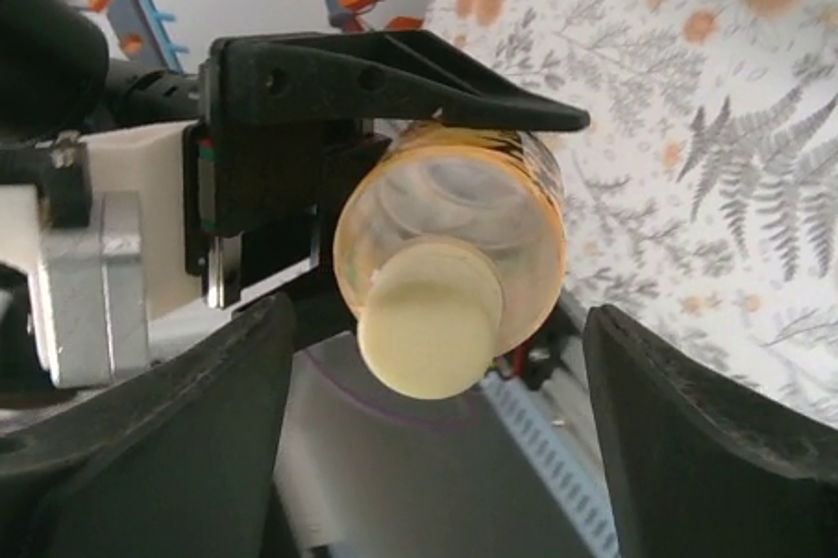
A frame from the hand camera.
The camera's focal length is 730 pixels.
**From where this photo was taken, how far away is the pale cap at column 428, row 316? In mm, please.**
150 millimeters

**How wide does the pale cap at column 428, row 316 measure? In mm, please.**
30 millimeters

